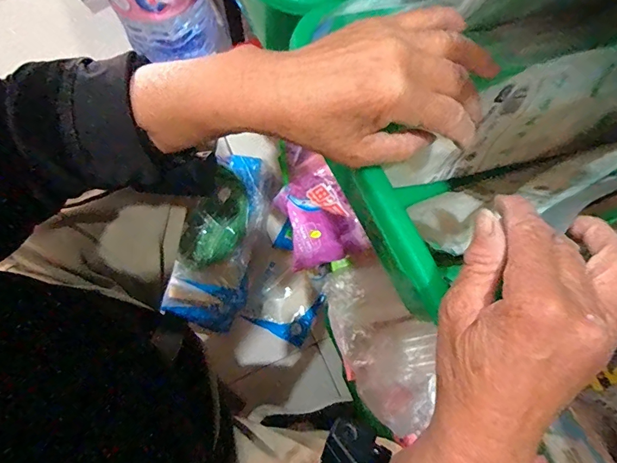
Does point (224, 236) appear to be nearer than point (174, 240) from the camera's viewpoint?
No

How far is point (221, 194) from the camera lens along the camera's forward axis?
83.2 centimetres

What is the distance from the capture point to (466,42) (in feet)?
0.826

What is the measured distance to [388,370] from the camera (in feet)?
1.543

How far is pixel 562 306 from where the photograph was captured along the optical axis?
0.621 feet

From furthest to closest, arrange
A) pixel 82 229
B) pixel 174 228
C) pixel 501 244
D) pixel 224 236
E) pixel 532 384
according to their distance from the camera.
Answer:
1. pixel 224 236
2. pixel 174 228
3. pixel 82 229
4. pixel 501 244
5. pixel 532 384

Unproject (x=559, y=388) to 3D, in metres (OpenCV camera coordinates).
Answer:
(0.120, 0.076, 0.200)

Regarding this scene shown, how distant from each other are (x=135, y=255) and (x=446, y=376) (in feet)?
1.341

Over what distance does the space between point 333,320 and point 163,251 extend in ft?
0.794

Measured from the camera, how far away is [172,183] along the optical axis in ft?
1.660

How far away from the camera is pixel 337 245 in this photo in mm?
515

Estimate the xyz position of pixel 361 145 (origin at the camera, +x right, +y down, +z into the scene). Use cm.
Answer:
(3.2, -5.3, 25.1)

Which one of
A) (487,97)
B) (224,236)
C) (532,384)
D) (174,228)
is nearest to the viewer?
(532,384)

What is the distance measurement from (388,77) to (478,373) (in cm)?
16.1

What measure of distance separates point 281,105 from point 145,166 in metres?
0.285

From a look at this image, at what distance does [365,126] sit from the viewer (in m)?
0.240

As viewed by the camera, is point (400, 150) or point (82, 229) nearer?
point (400, 150)

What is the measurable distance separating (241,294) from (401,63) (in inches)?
27.16

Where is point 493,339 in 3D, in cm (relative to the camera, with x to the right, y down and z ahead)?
(9.1, 5.3, 20.4)

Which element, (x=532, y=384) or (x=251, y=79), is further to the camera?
(x=251, y=79)

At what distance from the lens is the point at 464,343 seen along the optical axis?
8.42 inches

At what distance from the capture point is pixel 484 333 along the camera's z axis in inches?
8.17

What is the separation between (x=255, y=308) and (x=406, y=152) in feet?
2.222
